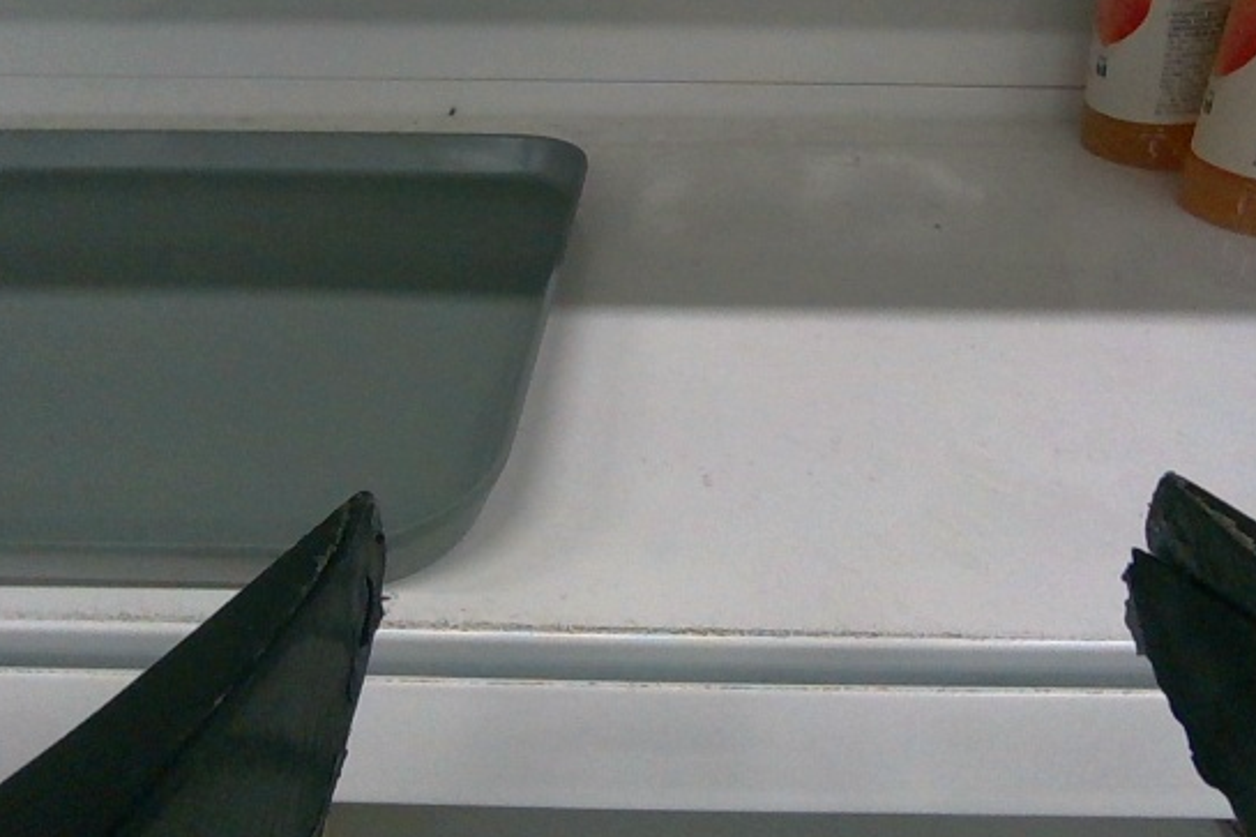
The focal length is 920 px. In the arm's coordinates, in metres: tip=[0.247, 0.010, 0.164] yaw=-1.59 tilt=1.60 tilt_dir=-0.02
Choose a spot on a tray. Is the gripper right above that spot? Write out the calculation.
Tray: at (259, 344)
Spot straight below the gripper: below the image
Offset right in the image: about -0.139 m
Offset up in the image: about 0.167 m
Image right, in the arm's axes = (cos(yaw), sin(yaw)) = (cos(-1.59), sin(-1.59)) = (-0.019, -1.000)
Image up, in the arm's axes = (-sin(yaw), cos(yaw)) = (1.000, -0.019)
Move = offset right * image right + offset up * image up = -0.139 * (-0.019, -1.000) + 0.167 * (1.000, -0.019) = (0.170, 0.136) m
Target = tip + move = (0.247, 0.010) + (0.170, 0.136) = (0.417, 0.146) m
Distance to move = sqrt(0.170^2 + 0.136^2) = 0.218 m
Lined up (within 0.02 m)? 0.218 >= 0.02, so no
